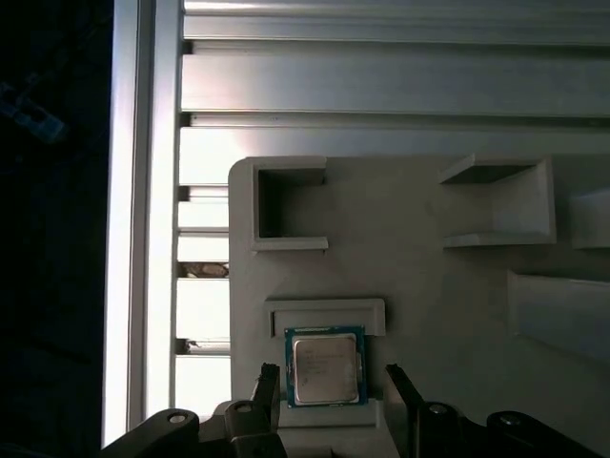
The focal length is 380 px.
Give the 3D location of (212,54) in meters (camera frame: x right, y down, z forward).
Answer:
(-0.051, -0.097, 0.203)

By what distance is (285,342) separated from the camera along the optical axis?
0.586ft

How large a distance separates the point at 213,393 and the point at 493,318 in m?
0.148

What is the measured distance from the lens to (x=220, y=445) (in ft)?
0.324

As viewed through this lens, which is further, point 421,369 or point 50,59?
point 50,59

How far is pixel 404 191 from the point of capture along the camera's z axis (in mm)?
192

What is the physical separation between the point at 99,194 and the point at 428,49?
1039 mm

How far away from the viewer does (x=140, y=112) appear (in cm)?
20.0

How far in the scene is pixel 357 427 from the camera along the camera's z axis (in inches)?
7.30

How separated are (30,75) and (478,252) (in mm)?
1280

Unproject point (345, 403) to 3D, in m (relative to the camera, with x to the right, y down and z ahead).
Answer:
(0.019, 0.079, 0.175)

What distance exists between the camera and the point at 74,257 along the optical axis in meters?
1.017

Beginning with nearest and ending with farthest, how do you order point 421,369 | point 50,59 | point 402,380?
point 402,380 → point 421,369 → point 50,59

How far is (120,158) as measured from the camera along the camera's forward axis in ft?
0.645

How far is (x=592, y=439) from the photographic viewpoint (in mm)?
189

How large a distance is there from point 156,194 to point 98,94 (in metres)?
1.043

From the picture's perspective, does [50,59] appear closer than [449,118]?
No
